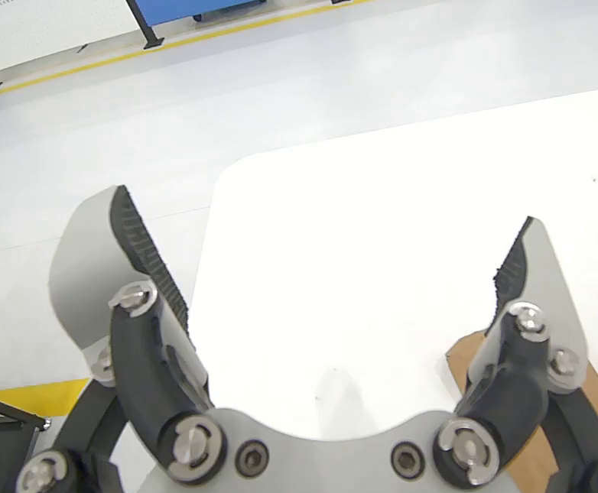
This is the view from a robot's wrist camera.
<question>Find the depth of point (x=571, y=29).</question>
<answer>roughly 150.5 cm</answer>
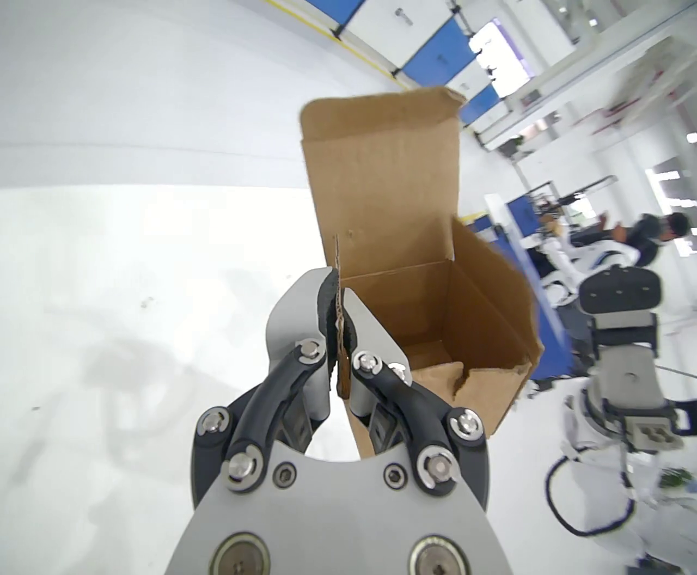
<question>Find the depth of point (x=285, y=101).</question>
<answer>roughly 163.8 cm</answer>
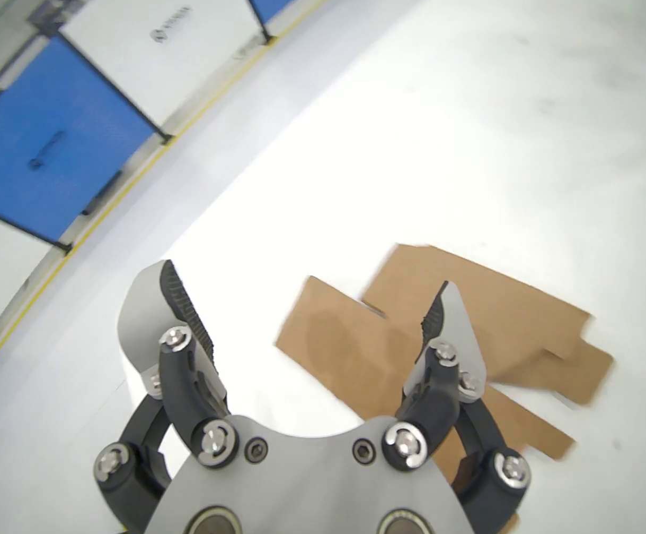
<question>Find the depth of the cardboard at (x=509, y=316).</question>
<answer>roughly 18.4 cm</answer>
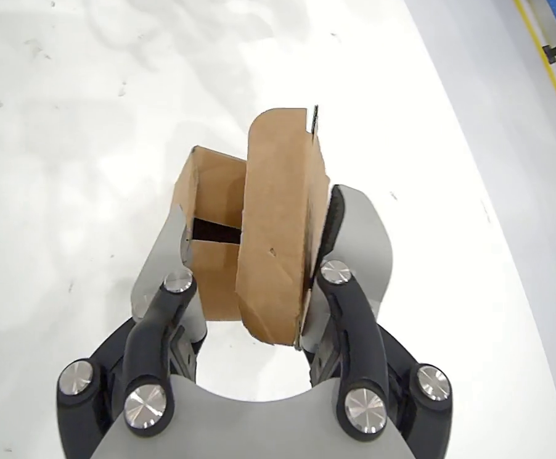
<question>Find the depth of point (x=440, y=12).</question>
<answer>roughly 136.0 cm</answer>
